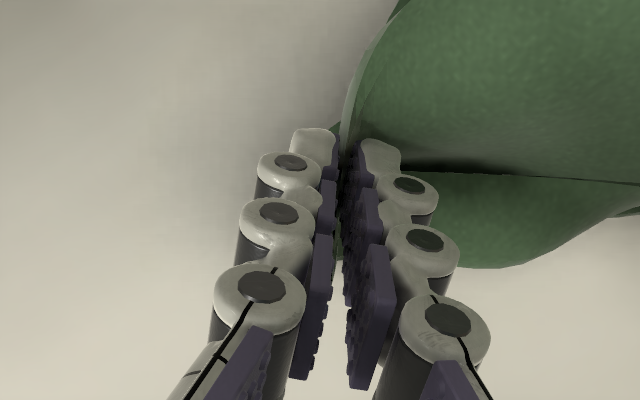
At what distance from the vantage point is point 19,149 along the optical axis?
0.559 ft

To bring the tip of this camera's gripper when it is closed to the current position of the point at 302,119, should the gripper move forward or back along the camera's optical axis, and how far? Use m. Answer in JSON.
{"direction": "forward", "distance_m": 0.029}

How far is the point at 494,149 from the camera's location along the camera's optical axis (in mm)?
165

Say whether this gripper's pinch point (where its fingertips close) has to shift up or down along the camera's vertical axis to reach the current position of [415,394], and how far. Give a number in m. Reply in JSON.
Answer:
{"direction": "down", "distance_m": 0.032}

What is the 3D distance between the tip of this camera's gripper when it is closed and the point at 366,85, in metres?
0.030

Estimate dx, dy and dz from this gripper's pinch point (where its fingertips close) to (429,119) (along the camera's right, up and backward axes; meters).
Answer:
(0.025, 0.022, -0.006)

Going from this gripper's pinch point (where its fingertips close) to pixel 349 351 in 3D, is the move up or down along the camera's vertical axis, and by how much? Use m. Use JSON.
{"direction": "down", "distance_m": 0.030}

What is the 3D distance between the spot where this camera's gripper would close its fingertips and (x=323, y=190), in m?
0.022

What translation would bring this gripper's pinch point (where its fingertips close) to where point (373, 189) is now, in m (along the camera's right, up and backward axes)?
(0.007, 0.002, 0.016)

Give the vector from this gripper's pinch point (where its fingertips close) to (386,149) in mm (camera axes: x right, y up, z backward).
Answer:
(13, 13, -4)

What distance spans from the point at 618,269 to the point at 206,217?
0.515ft

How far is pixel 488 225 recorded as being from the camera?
17.5 centimetres

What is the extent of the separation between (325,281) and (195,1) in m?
0.099

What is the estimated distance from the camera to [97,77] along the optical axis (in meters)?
0.165

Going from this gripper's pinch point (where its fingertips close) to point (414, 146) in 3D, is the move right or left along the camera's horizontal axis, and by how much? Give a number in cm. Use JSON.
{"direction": "right", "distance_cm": 2.2}

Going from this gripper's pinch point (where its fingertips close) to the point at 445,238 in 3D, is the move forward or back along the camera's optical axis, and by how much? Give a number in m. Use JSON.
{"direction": "back", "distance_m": 0.032}

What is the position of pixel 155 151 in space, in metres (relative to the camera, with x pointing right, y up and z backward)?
(-0.051, 0.015, -0.176)

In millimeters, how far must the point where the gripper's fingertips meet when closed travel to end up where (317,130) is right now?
20

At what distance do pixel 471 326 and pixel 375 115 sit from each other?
0.075m

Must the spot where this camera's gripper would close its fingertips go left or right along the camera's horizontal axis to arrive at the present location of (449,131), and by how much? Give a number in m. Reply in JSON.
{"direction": "right", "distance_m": 0.030}
